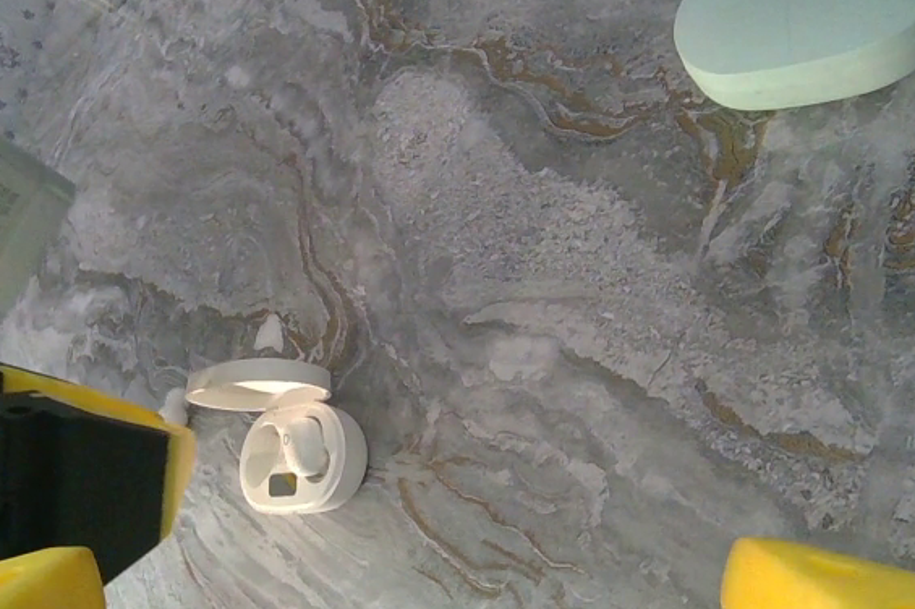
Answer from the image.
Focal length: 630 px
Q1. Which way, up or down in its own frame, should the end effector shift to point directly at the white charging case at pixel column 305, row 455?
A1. down

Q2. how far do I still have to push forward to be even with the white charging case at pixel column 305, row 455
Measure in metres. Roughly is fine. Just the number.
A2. 0.11

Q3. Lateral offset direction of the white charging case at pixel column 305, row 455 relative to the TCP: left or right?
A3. left

